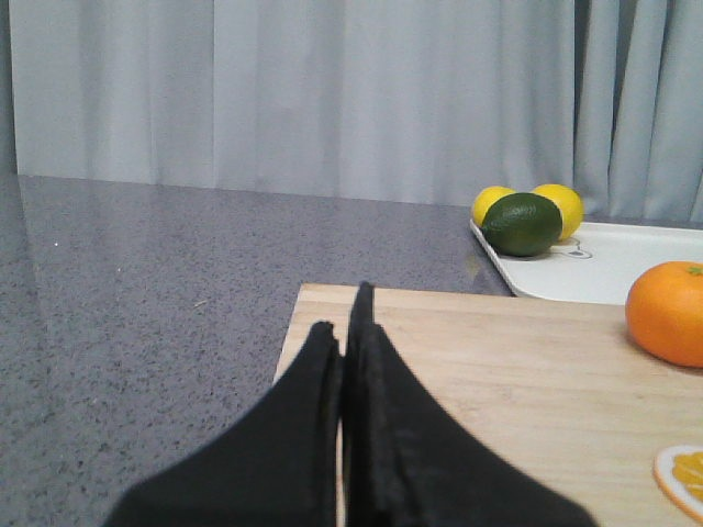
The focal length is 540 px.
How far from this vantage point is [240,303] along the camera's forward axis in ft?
1.40

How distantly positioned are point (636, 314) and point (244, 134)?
1.878ft

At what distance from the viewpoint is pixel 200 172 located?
78.7 centimetres

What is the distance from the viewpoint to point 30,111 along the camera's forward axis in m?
0.76

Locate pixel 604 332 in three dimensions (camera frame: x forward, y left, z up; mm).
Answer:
(380, -177, -65)

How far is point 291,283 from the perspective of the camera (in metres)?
0.47

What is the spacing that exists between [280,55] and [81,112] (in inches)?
11.55

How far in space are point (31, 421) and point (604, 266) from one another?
1.697 ft

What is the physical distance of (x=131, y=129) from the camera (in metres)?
0.77

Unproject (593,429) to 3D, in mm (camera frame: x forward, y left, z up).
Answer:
(272, -121, -95)

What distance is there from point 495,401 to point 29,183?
2.373 feet

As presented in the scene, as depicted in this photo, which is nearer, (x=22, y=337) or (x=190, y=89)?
(x=22, y=337)

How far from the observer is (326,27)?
0.72 m

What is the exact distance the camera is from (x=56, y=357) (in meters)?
0.33

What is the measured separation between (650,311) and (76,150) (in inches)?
29.59

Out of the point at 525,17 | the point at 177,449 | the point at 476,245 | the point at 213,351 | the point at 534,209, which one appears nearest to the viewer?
the point at 177,449

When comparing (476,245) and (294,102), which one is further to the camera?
(294,102)

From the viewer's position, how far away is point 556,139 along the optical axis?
0.75 m

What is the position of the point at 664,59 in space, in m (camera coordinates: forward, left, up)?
(0.746, -0.428, 0.246)

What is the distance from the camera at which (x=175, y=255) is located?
1.719ft

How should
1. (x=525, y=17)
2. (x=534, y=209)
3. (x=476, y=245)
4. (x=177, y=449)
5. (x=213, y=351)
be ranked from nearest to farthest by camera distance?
(x=177, y=449), (x=213, y=351), (x=534, y=209), (x=476, y=245), (x=525, y=17)

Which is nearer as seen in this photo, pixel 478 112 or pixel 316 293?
pixel 316 293

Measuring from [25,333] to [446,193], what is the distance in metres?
0.58
